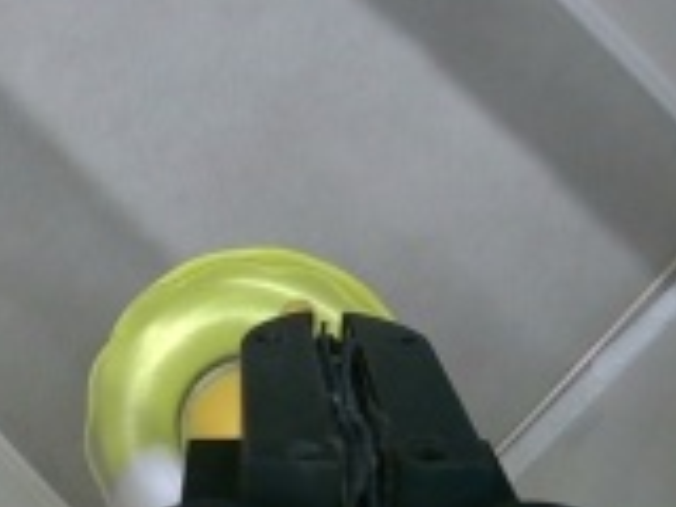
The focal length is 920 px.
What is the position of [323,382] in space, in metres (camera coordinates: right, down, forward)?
(-0.002, 0.014, 0.101)

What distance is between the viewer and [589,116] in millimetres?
365

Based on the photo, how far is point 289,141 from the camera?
351 mm

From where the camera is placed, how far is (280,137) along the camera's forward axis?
351 mm

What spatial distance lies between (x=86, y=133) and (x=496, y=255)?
0.527ft

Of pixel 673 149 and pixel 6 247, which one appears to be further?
pixel 673 149

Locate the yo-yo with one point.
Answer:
[200, 382]

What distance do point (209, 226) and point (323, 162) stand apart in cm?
4.9

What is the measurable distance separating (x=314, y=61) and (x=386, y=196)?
2.29 inches

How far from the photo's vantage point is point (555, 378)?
13.89 inches

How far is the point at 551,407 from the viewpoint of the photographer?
35.1 centimetres

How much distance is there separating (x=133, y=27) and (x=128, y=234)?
7.9 centimetres

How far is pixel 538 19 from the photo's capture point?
36.8cm

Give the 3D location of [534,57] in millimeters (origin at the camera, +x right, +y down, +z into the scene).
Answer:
(74, -74, 366)

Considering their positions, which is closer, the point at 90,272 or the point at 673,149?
the point at 90,272

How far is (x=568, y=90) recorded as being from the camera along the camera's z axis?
1.200ft

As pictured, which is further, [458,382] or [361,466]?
[458,382]

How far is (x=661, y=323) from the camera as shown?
357 mm
